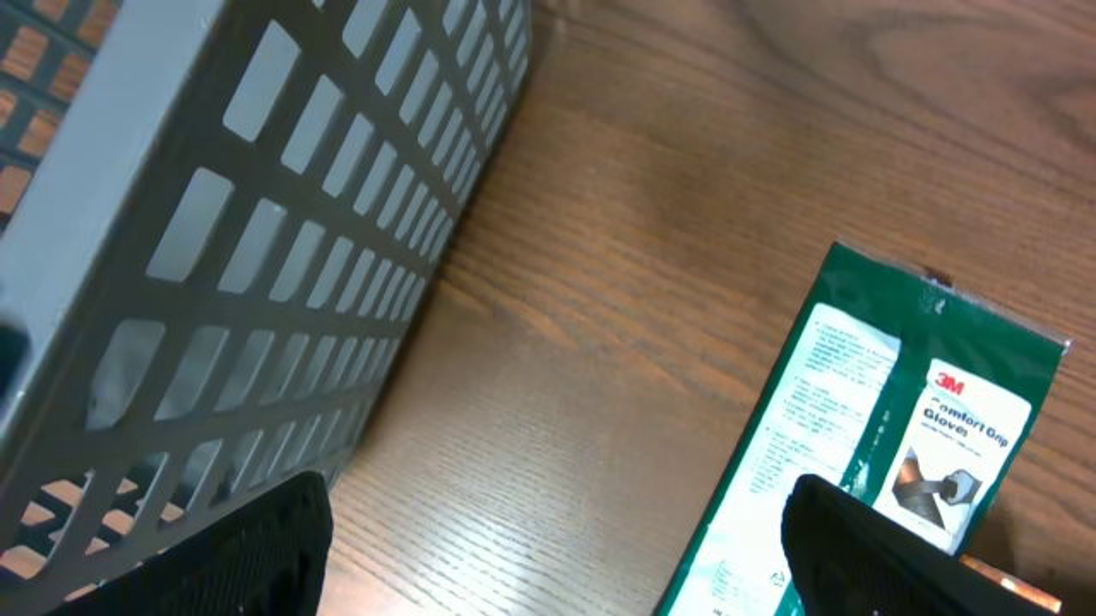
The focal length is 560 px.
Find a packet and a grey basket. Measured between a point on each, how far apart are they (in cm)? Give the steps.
Packet: pixel (908, 385), depth ≈ 31.1 cm
Grey basket: pixel (257, 171), depth ≈ 13.2 cm
Offset across the image ≈ 28.2 cm
Depth offset = 31.1 − 13.2 = 17.9 cm
Distance = √(offset across the image² + depth offset²) = √(28.2² + 17.9²) = 33.4 cm
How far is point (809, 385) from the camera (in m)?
0.320
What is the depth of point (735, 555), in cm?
31.1
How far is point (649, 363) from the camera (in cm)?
33.8
